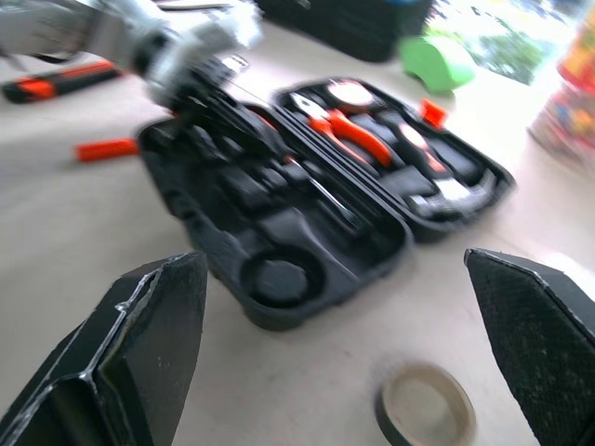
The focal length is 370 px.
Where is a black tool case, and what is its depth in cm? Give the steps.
Location: (277, 241)
Edge pixels: (201, 74), (369, 282)
Apparent span = sqrt((369 - 201)**2 + (282 - 74)**2) = 267 px
Physical span ~ 19.7 cm
Depth = focal length * physical span / apparent span = 370 * 19.7 / 267 = 27.3 cm
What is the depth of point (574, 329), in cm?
6.1
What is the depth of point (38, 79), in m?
0.390
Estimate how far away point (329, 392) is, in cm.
21.1
